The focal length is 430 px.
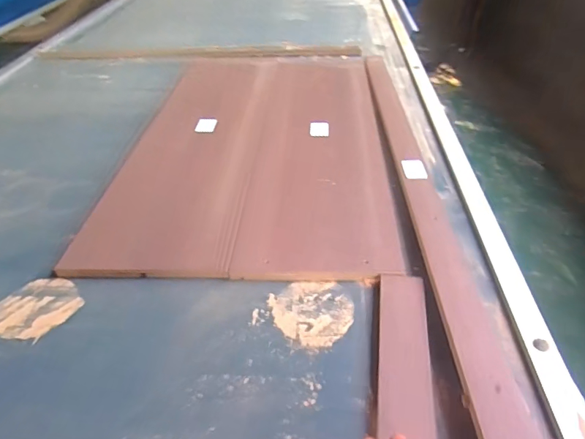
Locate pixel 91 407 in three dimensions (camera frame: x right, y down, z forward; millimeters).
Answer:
(-251, 236, 553)

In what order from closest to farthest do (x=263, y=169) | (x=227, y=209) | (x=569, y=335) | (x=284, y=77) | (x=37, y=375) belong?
(x=37, y=375) → (x=227, y=209) → (x=263, y=169) → (x=284, y=77) → (x=569, y=335)

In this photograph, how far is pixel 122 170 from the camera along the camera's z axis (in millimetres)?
914

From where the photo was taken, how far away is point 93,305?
0.680m

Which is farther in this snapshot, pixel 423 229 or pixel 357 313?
pixel 423 229

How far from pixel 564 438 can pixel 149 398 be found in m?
0.493

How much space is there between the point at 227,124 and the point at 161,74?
17.12 inches

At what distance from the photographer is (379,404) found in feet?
1.681

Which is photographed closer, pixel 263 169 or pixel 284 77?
pixel 263 169

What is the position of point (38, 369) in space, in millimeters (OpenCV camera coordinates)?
(-341, 201, 598)

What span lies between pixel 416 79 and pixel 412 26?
3.367 ft

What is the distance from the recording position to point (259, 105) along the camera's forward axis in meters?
1.145

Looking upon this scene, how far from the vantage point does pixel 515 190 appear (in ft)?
7.327

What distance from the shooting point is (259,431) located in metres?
0.511

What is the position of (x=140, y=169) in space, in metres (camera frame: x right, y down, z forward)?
(-0.314, -0.104, 0.908)

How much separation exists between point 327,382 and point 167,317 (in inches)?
10.31

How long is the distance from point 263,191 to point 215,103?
1.415 ft

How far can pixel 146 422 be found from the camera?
0.530m

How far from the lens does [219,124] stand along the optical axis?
1071mm

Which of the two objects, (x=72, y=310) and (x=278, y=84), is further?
(x=278, y=84)

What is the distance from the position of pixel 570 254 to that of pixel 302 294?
172.0cm

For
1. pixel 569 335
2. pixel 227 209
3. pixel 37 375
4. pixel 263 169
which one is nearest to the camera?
pixel 37 375

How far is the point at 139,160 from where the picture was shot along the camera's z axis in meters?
0.939
